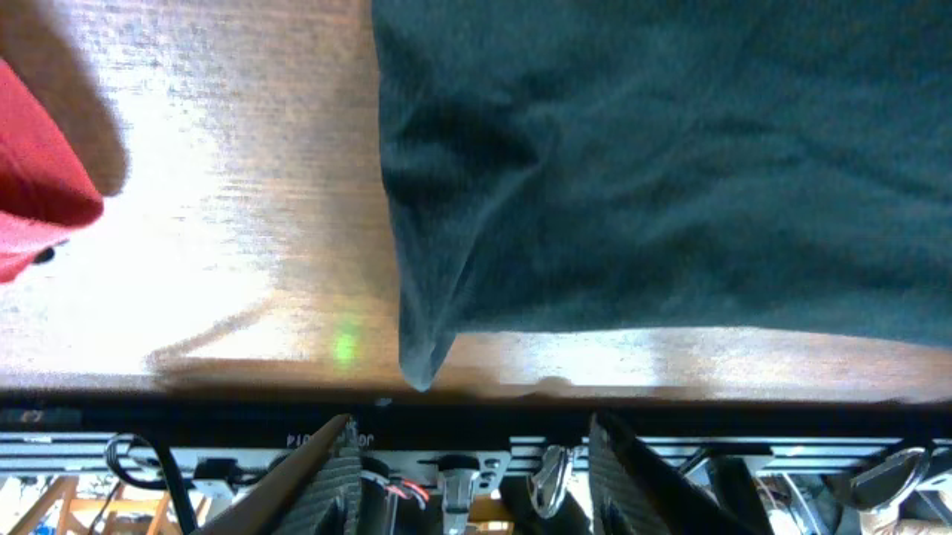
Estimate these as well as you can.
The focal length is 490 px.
### Would cropping away the left half of this picture keep the part of the red cloth @ (x=51, y=199) in view?
No.

### If the gripper is at the image centre, which way, left or right, must it move in the image to reach the black garment @ (x=665, y=161)?
Right.

### If the two vertical halves of the frame changed places, would the part of the black garment @ (x=665, y=161) be found to the right of the centre line?
No.

